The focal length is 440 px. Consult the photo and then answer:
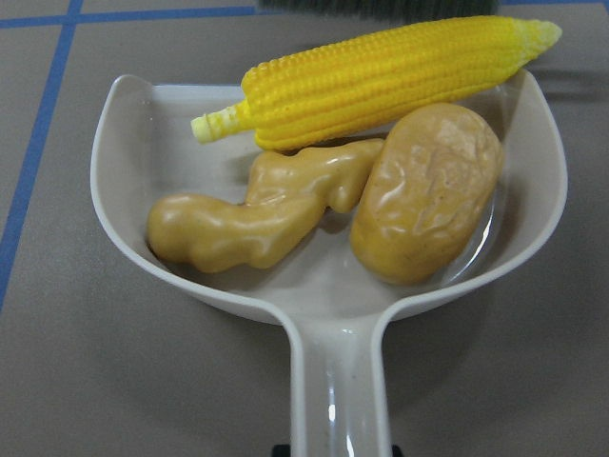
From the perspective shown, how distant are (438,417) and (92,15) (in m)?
0.35

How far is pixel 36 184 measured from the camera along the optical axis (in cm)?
26.0

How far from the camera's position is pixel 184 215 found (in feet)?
0.65

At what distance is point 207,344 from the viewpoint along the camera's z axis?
0.22 metres

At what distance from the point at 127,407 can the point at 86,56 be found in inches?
9.33

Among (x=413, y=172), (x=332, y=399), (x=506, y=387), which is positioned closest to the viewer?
(x=332, y=399)

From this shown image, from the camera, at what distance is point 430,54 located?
221 millimetres

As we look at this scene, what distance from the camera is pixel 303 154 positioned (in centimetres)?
21.8

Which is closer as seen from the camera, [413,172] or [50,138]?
[413,172]

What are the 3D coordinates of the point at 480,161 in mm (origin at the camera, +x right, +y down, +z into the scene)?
(73, -29, 184)

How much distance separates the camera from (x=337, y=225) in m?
0.23

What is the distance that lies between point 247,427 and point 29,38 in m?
0.31

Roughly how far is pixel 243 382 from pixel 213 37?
0.23 m

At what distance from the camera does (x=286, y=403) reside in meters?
0.20

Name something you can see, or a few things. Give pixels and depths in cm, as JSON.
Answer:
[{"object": "corn", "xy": [381, 82], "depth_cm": 22.0}]

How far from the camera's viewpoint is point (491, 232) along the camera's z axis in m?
0.23

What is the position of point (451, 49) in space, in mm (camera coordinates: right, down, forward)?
(74, -91, 223)

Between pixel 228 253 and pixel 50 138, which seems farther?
pixel 50 138
